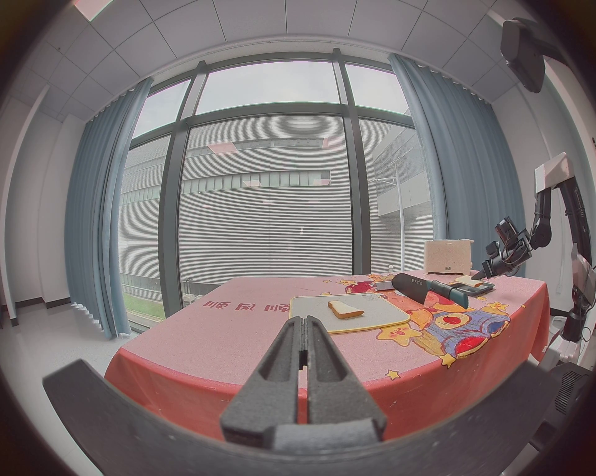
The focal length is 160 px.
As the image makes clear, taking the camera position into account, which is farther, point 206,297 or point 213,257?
point 213,257

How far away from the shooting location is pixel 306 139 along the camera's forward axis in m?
1.166

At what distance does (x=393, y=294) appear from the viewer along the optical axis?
0.432 m

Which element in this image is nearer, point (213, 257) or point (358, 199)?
point (358, 199)

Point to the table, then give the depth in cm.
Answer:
[235, 328], 28.0 cm

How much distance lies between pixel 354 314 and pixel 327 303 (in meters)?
0.097

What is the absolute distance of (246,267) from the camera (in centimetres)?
116.4

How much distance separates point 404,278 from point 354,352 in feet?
1.063

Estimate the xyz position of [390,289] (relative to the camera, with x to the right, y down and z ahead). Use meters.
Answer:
(0.309, 0.175, 0.479)

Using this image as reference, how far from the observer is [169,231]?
3.510ft

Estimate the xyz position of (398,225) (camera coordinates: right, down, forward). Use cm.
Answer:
(78.0, -9.2, 113.3)

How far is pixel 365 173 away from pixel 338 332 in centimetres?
103.4

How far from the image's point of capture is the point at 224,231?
116.7 centimetres

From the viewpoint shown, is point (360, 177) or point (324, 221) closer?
point (360, 177)

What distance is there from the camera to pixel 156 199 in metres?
1.117

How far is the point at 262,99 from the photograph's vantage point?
115.9 cm

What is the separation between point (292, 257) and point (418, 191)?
1.159m

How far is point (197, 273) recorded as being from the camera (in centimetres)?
116.7
